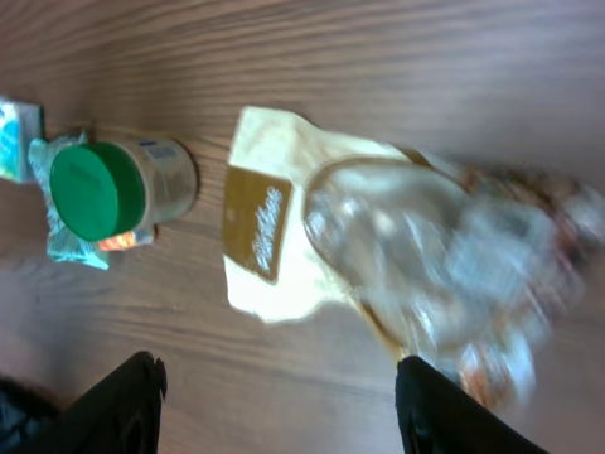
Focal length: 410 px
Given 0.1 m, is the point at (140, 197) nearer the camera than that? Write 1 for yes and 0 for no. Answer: 0
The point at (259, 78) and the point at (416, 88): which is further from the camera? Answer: The point at (259, 78) is deeper.
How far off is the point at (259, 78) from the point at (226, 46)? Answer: Best guess: 0.035 m.
